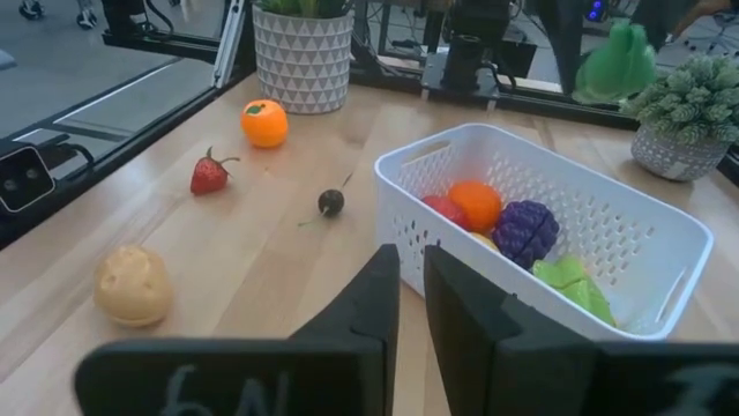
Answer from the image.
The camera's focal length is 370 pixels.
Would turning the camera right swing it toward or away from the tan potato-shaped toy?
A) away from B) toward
A) away from
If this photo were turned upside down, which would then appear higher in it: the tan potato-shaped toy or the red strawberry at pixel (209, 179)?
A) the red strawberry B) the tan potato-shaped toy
B) the tan potato-shaped toy
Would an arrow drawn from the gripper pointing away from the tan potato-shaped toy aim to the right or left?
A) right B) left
A) right
